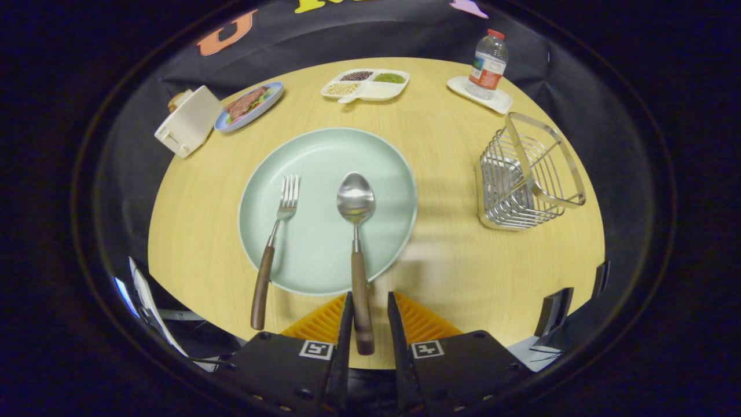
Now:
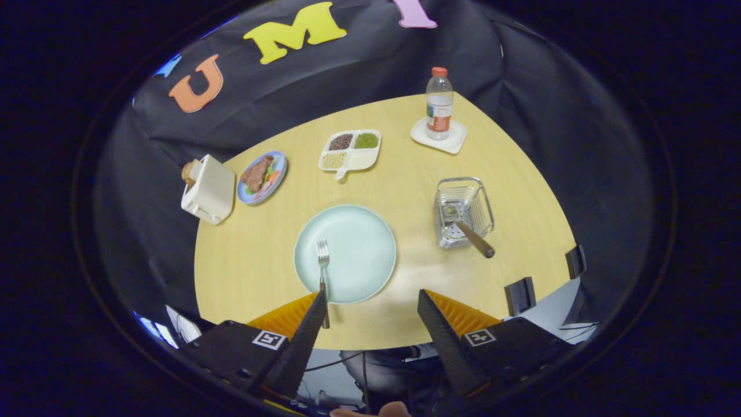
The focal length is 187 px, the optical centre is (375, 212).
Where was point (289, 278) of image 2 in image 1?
[231, 231]
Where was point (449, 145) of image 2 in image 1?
[494, 106]
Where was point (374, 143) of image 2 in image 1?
[399, 81]
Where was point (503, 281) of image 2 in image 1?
[545, 289]
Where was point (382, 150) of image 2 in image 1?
[408, 89]
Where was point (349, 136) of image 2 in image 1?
[369, 73]
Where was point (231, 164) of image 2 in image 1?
[227, 99]
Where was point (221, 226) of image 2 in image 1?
[188, 159]
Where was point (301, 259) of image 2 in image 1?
[252, 201]
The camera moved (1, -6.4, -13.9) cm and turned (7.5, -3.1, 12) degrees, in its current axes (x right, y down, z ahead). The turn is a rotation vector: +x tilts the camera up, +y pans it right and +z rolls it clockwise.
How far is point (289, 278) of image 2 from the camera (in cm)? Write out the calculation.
In image 1: (231, 231)
Lens distortion: too large to triangulate
Depth by eye ~ 33.5 cm
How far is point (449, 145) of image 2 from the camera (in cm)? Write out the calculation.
In image 1: (494, 106)
Lens distortion: too large to triangulate
Depth by eye ~ 41.2 cm
